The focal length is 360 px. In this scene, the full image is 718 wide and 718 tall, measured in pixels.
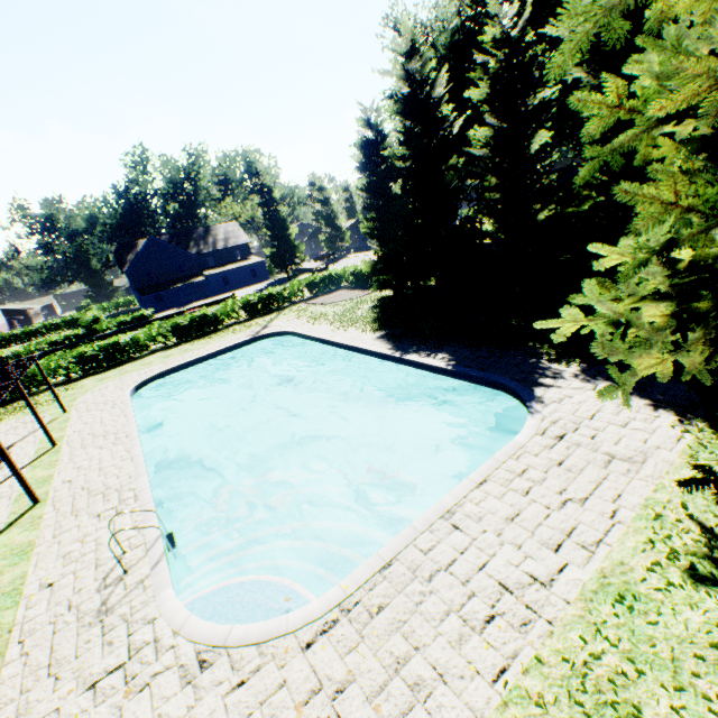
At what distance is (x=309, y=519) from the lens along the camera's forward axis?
395 inches

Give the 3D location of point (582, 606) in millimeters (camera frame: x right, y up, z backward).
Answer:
(3068, -3391, -4922)

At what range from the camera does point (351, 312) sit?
24547 millimetres

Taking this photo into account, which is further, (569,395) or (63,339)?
(63,339)

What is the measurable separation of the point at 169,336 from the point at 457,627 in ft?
98.0

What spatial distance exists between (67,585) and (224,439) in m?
10.1

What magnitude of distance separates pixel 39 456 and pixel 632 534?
18838 mm

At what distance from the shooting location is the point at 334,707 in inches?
177

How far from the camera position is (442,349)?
14.7 meters

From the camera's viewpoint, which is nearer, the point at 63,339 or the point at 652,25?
the point at 652,25

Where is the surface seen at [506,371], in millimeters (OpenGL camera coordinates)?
(4793, -419, -11664)

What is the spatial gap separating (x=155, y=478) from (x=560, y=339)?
13.5 meters

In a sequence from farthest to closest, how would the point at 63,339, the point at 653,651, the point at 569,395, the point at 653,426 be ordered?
1. the point at 63,339
2. the point at 569,395
3. the point at 653,426
4. the point at 653,651

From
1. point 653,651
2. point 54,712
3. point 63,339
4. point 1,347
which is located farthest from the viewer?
point 1,347

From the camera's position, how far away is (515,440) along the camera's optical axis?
8.37 m

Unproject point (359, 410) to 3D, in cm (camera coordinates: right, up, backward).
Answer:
(3, -237, -1664)

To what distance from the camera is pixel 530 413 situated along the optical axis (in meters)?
9.21

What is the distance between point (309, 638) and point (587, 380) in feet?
30.5

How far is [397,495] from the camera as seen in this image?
34.7 feet

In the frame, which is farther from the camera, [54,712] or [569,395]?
[569,395]

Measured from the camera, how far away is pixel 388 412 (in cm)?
1566

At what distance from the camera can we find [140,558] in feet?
25.2

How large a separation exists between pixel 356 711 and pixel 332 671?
57 cm
